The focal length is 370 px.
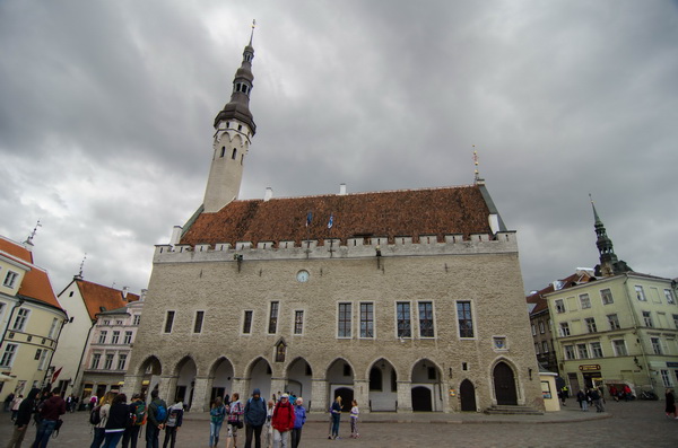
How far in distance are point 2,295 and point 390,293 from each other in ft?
75.2

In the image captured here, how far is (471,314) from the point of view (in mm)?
19594

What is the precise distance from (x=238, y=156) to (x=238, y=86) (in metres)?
6.92

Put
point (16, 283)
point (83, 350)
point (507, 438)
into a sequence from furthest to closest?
point (83, 350)
point (16, 283)
point (507, 438)

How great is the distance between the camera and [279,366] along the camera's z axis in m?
20.2

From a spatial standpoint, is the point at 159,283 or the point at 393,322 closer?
the point at 393,322

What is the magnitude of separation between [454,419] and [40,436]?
14.0m

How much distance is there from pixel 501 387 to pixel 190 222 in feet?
73.6

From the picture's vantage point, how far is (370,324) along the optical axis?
2042cm

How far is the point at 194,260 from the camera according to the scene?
23969 mm

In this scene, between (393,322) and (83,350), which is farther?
(83,350)

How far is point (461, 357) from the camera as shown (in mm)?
18891

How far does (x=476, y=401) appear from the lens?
1809 cm

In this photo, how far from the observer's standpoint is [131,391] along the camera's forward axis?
21.5 metres

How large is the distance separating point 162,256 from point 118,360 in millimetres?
13741

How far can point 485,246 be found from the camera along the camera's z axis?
20.7 meters

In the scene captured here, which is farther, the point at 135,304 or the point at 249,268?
the point at 135,304

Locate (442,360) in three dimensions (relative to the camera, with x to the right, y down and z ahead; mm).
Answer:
(5314, 7027, 18953)

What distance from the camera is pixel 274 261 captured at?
22.8m

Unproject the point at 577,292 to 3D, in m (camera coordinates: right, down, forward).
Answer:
(21.93, 6.33, 33.84)

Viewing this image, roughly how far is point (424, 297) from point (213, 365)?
12.6m

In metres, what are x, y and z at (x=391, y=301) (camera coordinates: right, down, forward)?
(2.93, 4.35, 20.58)

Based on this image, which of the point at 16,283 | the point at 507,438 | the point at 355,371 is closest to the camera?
the point at 507,438
